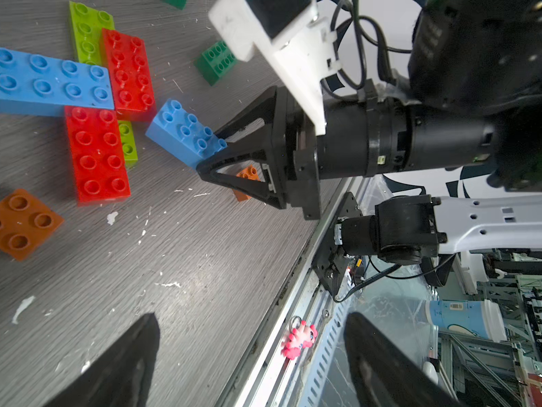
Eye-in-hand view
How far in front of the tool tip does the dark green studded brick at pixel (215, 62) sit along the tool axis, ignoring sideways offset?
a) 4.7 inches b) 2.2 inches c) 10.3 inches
c) 10.3 inches
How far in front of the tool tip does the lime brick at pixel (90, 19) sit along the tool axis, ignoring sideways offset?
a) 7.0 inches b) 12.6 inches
a) 7.0 inches
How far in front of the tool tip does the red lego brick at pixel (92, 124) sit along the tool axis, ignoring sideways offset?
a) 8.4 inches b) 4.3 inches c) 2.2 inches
b) 4.3 inches
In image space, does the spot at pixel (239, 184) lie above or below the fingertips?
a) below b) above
b) above
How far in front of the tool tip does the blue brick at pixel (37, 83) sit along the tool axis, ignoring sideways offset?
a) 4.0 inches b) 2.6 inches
a) 4.0 inches
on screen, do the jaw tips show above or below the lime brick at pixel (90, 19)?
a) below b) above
a) below
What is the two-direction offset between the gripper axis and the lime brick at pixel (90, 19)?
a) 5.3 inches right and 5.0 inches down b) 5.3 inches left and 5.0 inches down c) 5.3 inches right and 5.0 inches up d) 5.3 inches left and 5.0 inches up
d) 5.3 inches left and 5.0 inches up
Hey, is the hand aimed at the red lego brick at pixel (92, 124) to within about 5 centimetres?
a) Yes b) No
b) No
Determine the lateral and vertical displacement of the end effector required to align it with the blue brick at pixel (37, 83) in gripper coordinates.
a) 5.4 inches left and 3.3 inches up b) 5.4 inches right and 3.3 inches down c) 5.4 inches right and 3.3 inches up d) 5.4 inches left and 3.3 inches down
a) 5.4 inches left and 3.3 inches up
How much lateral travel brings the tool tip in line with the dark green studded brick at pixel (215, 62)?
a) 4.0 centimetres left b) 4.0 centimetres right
a) 4.0 centimetres left
